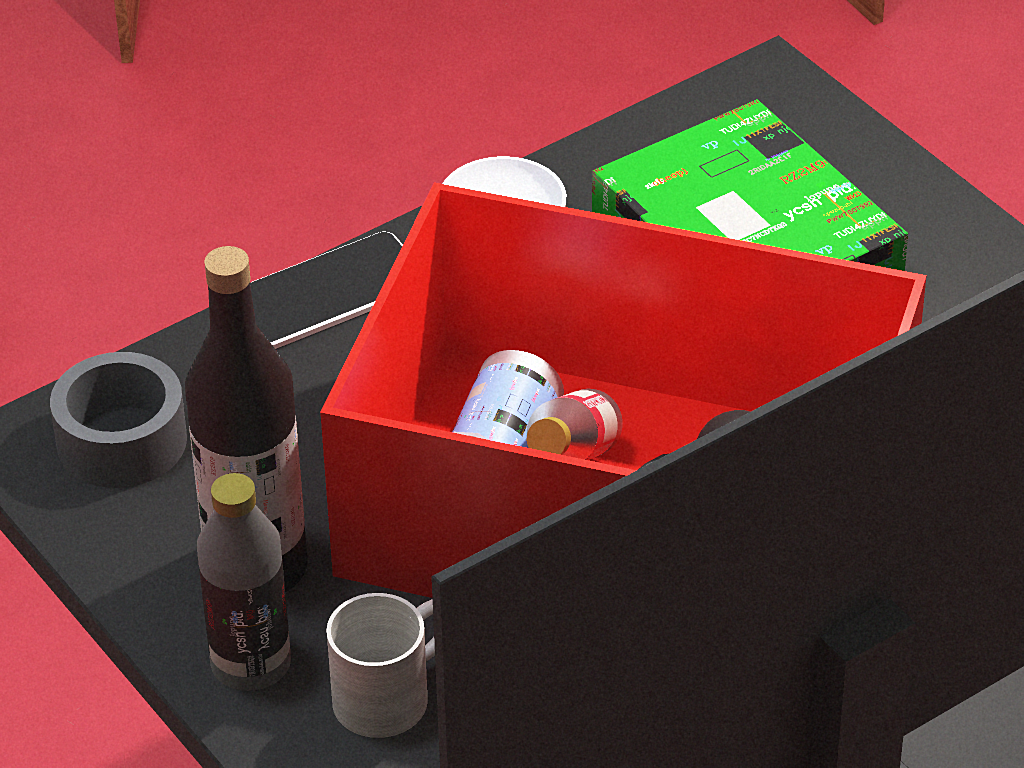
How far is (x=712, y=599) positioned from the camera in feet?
6.208

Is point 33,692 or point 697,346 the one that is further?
point 33,692

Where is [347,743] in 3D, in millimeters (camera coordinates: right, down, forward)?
(-116, 254, 2293)

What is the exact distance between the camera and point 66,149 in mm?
3978

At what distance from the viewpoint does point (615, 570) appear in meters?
1.816

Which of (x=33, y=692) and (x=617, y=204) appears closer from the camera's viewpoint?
(x=617, y=204)

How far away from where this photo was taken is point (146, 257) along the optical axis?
3832 mm

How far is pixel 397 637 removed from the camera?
231.6cm

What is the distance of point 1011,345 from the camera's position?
6.312 ft

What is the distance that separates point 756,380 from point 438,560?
30.8cm

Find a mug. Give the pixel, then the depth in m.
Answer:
(379, 663), 2.244 m

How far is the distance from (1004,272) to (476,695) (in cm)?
97.1

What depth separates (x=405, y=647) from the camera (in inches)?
91.26

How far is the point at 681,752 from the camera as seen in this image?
1.971 m

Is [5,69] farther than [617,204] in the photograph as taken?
Yes

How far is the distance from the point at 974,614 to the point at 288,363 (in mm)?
700

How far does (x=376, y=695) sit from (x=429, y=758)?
0.201 feet

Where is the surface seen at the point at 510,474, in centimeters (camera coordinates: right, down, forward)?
(-0.1, 6.3, 227.6)
